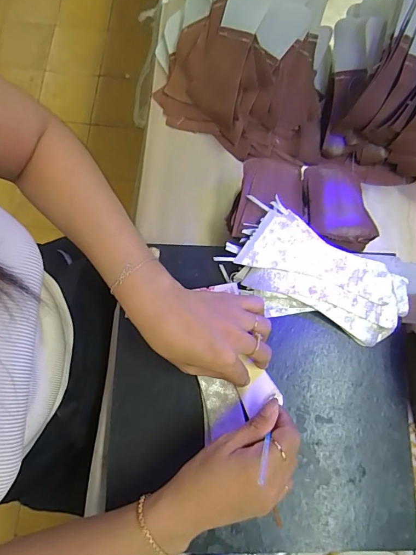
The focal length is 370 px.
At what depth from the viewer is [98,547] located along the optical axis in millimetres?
287

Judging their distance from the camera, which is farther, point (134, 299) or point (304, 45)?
point (304, 45)

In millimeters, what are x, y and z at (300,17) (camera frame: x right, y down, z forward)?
(100, -283, 414)

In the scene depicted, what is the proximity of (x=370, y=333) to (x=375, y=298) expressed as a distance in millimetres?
39

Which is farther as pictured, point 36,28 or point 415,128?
point 36,28

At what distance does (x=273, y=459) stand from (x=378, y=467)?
14.6 cm

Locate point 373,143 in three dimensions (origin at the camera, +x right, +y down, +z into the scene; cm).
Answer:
(19.7, -15.8, 44.6)

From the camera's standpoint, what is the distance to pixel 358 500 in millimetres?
354

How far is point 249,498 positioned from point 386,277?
248 millimetres

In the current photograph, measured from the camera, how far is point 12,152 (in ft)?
1.041

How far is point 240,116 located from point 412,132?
194 mm

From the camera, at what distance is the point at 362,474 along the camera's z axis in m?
0.360

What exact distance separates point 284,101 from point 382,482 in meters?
0.429

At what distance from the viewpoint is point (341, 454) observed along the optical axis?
365mm

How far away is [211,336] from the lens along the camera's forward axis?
0.309 meters

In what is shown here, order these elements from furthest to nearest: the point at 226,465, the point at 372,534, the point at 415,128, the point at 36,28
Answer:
the point at 36,28
the point at 415,128
the point at 372,534
the point at 226,465

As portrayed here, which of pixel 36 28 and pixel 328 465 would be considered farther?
pixel 36 28

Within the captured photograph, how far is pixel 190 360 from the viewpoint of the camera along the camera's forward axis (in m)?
0.314

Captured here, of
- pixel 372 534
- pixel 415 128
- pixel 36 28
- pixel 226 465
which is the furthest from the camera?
pixel 36 28

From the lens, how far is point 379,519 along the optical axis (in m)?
0.350

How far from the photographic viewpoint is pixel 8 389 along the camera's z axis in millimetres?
237

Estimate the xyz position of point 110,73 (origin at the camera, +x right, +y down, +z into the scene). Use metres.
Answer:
(-0.351, -0.737, 1.356)
